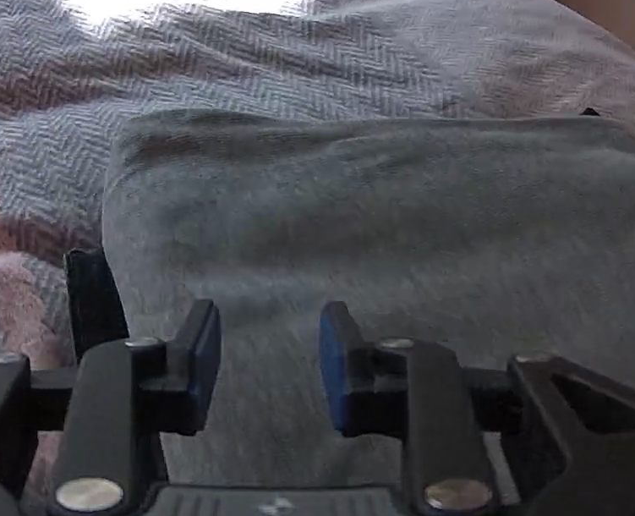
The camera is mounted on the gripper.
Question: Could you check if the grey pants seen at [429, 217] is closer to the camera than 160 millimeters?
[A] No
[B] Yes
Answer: [A]

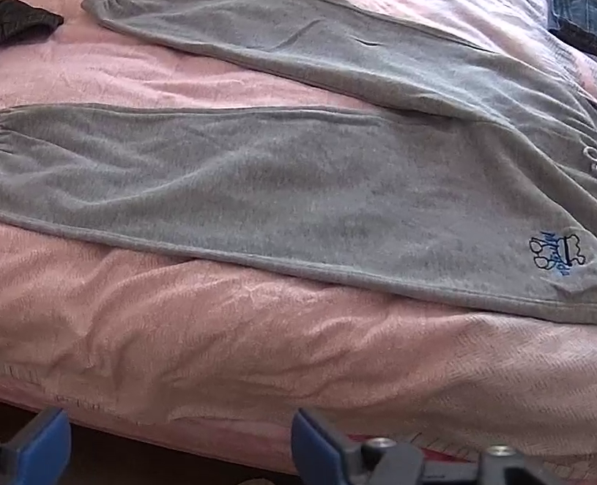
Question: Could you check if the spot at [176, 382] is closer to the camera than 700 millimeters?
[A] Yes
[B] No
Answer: [A]

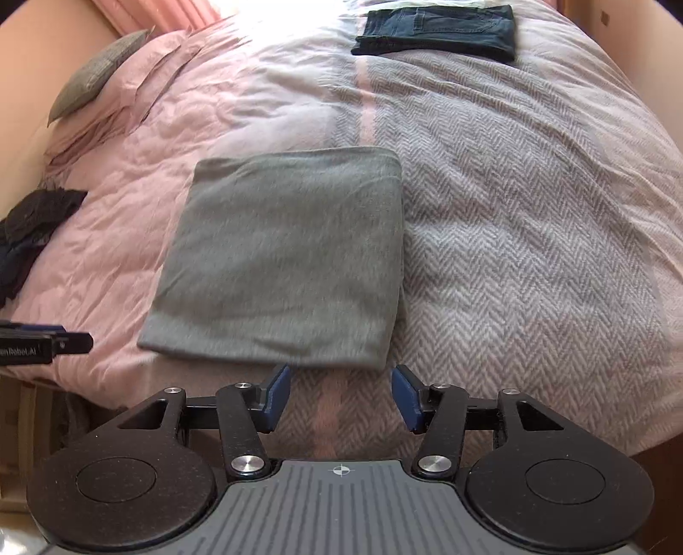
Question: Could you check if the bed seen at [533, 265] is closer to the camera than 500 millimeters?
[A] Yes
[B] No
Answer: [A]

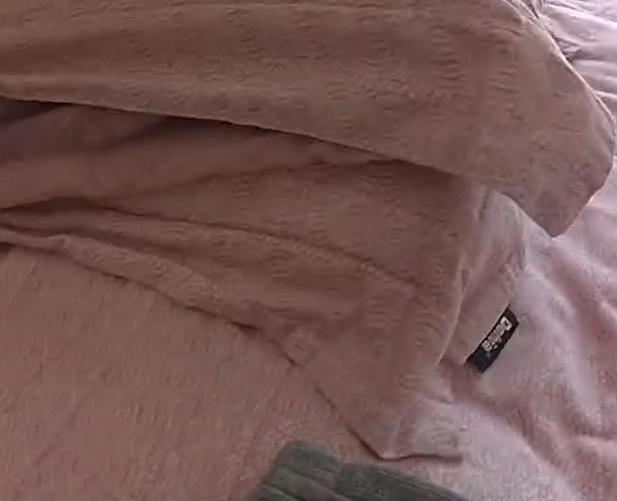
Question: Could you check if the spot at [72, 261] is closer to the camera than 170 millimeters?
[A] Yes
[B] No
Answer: [B]

